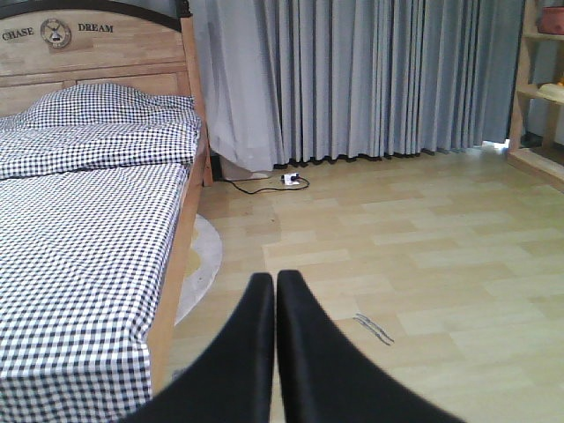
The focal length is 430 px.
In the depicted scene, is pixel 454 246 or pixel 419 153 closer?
pixel 454 246

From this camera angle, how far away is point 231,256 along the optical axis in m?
1.985

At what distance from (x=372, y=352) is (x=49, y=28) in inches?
92.10

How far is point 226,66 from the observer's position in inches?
104.05

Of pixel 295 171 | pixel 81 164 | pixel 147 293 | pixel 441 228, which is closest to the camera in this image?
pixel 147 293

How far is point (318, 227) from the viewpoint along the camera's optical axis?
86.76 inches

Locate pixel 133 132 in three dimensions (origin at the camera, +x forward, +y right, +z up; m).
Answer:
(1.912, -0.607, 0.261)

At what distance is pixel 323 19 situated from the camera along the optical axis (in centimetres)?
277.4

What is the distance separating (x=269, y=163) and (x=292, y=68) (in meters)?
0.638

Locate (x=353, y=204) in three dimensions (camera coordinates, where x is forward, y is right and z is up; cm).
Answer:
(243.0, 45.2, -7.0)

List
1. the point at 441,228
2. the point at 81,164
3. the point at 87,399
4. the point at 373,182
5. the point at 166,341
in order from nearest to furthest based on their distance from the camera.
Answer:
the point at 87,399, the point at 166,341, the point at 81,164, the point at 441,228, the point at 373,182

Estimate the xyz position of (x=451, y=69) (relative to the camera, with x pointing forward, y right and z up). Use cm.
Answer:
(294.0, 119.5, 82.4)

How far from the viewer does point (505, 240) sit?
1993 mm

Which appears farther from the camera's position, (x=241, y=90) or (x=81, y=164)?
(x=241, y=90)

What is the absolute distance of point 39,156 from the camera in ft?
5.753

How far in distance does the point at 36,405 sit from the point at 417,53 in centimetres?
278.6

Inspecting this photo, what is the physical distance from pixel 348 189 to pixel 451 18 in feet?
4.283

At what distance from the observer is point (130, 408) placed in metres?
0.828

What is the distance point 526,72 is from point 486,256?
4.804 ft

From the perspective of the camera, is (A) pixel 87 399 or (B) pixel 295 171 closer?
(A) pixel 87 399

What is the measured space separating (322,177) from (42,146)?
1651 millimetres

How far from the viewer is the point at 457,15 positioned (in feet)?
9.302

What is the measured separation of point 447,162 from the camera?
2967mm
